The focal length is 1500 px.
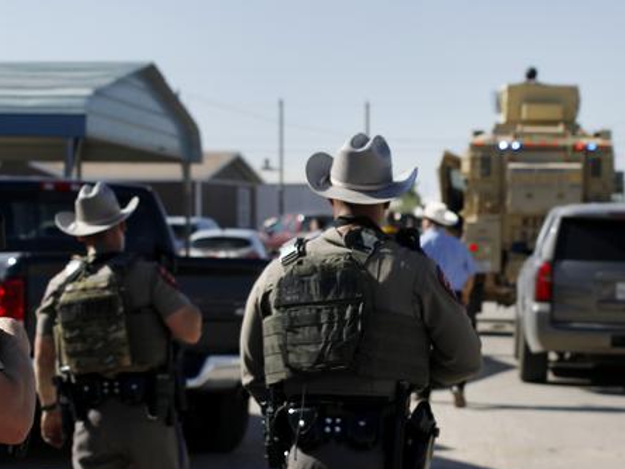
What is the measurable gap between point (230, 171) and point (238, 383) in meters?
59.4

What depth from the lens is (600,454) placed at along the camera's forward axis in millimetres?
11060

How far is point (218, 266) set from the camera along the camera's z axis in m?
10.1

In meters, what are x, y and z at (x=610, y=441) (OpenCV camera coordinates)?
(2.34, 1.62, 11.67)

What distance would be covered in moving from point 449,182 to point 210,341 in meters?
13.4

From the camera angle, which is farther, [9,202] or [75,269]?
[9,202]

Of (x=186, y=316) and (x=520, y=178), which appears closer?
(x=186, y=316)

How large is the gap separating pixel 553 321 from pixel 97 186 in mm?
9112

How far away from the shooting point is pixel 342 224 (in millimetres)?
4918

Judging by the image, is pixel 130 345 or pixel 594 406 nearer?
pixel 130 345

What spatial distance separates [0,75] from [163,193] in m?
48.4

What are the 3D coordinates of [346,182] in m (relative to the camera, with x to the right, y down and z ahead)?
(0.11, -0.17, 4.94)

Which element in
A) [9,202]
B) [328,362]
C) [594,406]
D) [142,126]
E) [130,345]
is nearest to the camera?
[328,362]

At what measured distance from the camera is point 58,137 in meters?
18.2

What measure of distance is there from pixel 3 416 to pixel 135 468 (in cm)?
321

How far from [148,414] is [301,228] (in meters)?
36.6

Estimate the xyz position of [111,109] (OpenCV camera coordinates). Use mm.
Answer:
(-2531, -1575, 19418)

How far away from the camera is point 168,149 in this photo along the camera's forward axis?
22998 mm

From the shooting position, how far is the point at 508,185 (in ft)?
71.1

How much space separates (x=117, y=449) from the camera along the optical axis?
612 centimetres

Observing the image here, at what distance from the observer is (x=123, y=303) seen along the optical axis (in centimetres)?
618

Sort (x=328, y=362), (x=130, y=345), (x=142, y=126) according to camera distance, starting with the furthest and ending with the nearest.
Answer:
(x=142, y=126)
(x=130, y=345)
(x=328, y=362)

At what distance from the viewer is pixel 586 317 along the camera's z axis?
48.9 ft
